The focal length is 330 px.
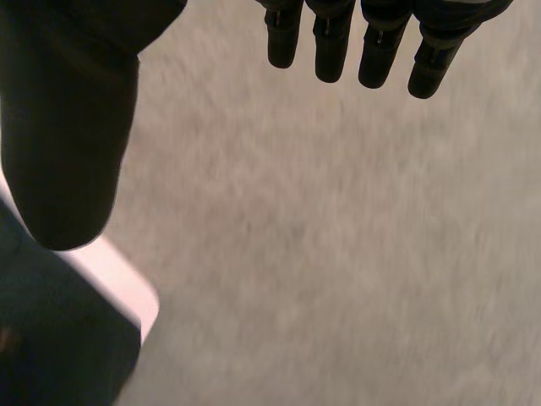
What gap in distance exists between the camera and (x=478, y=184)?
0.598m

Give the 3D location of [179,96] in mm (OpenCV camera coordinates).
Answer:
(-146, -171, 550)

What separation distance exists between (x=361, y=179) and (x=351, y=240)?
0.113 m

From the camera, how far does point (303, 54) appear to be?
54.4cm

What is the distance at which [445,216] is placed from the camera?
60.8cm

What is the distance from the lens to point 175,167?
573mm

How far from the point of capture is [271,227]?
1.969ft

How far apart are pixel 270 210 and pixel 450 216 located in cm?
33.1

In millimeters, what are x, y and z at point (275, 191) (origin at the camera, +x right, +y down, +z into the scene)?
(13, -15, 588)

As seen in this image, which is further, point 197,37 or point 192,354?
point 192,354

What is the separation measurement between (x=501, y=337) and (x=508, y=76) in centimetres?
50.1

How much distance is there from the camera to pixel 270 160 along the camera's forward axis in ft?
1.892

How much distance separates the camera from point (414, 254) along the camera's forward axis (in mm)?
620

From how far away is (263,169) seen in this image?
0.579 metres

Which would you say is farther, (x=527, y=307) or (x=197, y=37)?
(x=527, y=307)

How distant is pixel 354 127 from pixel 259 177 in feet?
0.603

